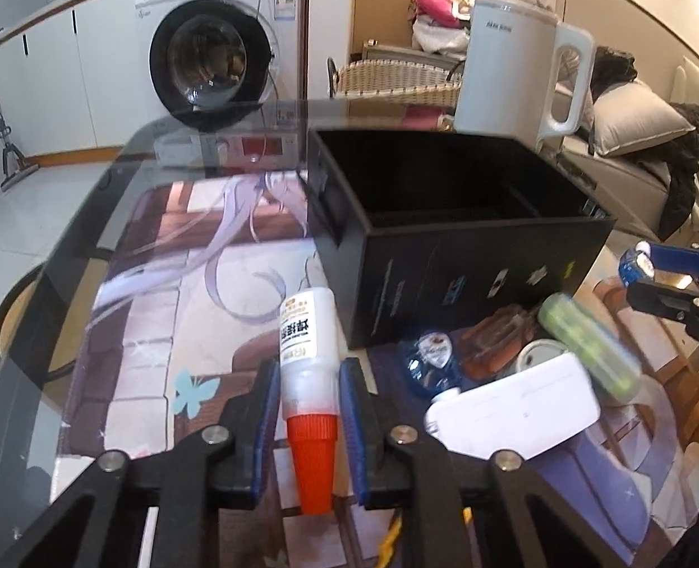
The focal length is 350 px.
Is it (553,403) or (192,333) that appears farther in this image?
(192,333)

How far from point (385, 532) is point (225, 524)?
65 millimetres

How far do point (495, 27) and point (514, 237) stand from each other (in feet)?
1.253

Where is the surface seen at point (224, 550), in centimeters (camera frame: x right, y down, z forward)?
(-4.6, 10.6, 9.9)

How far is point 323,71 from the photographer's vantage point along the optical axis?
1003mm

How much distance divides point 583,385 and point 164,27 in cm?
131.8

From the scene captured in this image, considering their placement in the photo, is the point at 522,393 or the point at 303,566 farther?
the point at 522,393

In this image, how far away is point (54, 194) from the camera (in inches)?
44.02

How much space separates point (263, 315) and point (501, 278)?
0.132 meters

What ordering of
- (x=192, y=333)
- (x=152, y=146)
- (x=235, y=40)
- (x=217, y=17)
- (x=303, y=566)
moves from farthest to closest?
(x=235, y=40) → (x=217, y=17) → (x=152, y=146) → (x=192, y=333) → (x=303, y=566)

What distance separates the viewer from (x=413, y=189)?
0.845 feet

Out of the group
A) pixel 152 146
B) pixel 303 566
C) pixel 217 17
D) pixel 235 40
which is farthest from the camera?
pixel 235 40

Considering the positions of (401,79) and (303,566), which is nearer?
(303,566)

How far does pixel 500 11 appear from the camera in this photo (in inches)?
12.32

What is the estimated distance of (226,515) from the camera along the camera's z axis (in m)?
0.110

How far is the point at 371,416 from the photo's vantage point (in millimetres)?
89

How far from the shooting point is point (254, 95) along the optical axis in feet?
3.076

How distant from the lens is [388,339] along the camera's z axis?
180 millimetres

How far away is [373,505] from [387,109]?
1.929 feet

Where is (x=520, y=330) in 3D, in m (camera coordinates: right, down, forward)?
(0.092, 0.025, 0.169)

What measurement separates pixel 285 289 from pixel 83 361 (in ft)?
0.428

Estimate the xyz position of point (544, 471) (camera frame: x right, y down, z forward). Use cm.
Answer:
(9.9, 9.2, 13.3)

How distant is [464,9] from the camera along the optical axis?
38.71 inches
